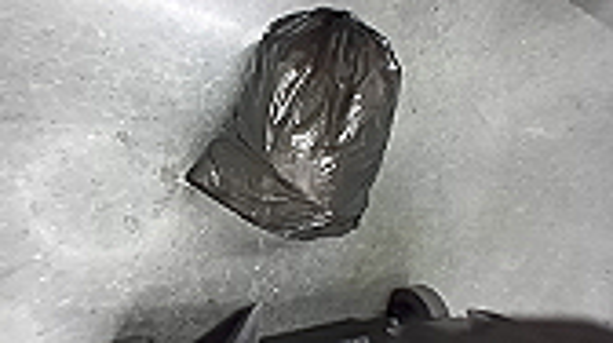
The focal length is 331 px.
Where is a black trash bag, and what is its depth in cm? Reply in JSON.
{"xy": [319, 118], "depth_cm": 42.1}
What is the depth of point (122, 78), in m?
0.520
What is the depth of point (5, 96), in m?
0.461
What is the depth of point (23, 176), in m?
0.480
